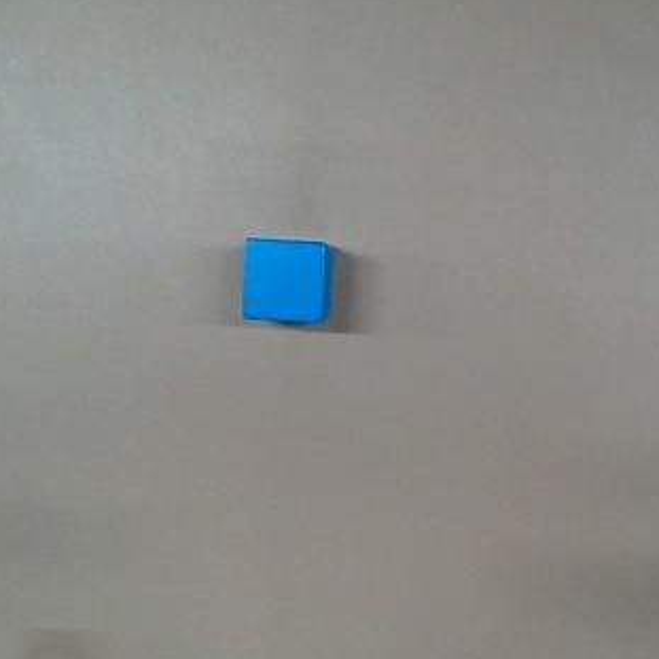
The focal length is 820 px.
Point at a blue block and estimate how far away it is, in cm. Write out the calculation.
Location: (285, 287)
Endpoints: (245, 279), (330, 283)
Apparent size = sqrt((330 - 245)^2 + (283 - 279)^2) = 85 px
Real size ≈ 5.1 cm
Depth = focal length * real size / apparent size = 820 * 5.1 / 85 = 49.2 cm
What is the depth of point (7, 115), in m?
0.535
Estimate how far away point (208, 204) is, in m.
0.538
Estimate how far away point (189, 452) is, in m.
0.563
